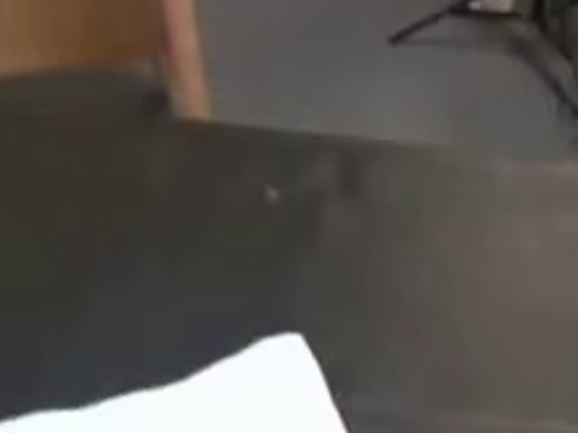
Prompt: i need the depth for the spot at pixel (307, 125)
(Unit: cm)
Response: about 199 centimeters

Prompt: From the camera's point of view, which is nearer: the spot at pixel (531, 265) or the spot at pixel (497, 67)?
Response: the spot at pixel (531, 265)

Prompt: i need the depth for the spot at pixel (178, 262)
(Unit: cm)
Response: about 34 centimeters

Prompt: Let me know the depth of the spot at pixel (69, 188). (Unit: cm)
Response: about 38 centimeters

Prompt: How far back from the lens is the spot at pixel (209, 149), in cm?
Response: about 40 centimeters

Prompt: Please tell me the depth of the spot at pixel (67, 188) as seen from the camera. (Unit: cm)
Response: about 38 centimeters

